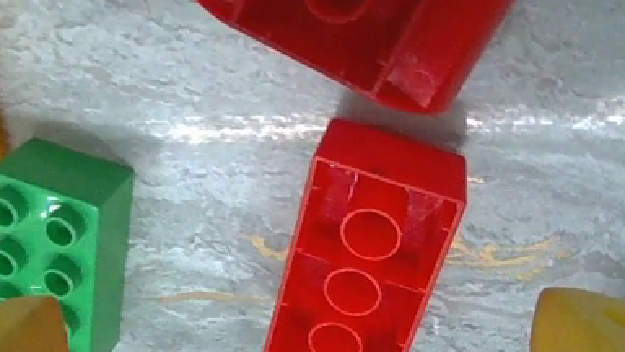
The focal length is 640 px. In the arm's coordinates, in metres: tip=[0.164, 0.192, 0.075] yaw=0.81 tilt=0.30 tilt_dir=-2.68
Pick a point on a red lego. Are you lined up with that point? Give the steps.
Red lego: at (383, 204)
Going straight down, the gripper lands at: (358, 182)
Offset right in the image ≈ 0.006 m
Offset up in the image ≈ -0.004 m
Image right, in the arm's axes = (cos(yaw), sin(yaw)) = (cos(0.81), sin(0.81)) = (0.689, 0.724)
Image up, in the arm's axes = (-sin(yaw), cos(yaw)) = (-0.724, 0.689)
Move = offset right × image right + offset up × image up = 0.006 × (0.689, 0.724) + (-0.004) × (-0.724, 0.689) = (0.007, 0.002) m
New position = tip + move = (0.164, 0.192) + (0.007, 0.002) = (0.171, 0.194) m
Length of the move = √(0.007² + 0.002²) = 0.007 m
Lined up (within 0.02 m)? 0.007 < 0.02, so yes
